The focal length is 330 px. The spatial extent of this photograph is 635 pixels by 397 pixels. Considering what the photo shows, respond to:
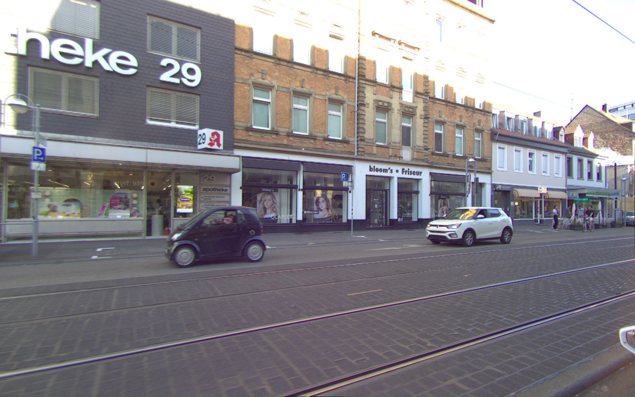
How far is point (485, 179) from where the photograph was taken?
87.0ft

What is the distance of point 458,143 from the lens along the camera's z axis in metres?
25.3

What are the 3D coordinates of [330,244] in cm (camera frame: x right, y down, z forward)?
(42, 163, 1264)

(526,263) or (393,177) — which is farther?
(393,177)

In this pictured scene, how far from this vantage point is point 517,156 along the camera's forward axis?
2918cm

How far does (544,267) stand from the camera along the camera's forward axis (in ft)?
24.5

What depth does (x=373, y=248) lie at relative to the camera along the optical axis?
11.5 m

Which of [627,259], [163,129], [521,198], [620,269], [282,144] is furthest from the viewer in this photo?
[521,198]

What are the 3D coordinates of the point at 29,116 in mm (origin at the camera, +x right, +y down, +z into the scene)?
(-10921, -3049, 12228)

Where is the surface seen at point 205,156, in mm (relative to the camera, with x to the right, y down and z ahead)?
(-4890, -1822, 13912)

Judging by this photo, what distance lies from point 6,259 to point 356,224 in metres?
15.2

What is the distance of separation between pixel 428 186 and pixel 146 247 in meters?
18.3

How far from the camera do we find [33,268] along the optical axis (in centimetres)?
795

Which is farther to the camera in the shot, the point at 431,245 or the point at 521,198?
the point at 521,198

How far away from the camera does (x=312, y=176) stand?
2104 cm

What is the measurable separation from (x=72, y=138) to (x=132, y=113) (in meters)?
2.80

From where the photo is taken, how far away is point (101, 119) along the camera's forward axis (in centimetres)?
1333

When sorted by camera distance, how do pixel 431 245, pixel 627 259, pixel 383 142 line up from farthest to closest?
pixel 383 142, pixel 431 245, pixel 627 259

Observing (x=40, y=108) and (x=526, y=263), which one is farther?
(x=40, y=108)

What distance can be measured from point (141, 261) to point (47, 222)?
22.4 ft

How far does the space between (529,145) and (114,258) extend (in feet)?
109

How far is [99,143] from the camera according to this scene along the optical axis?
39.6 feet

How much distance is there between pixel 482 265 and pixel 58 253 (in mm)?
12140
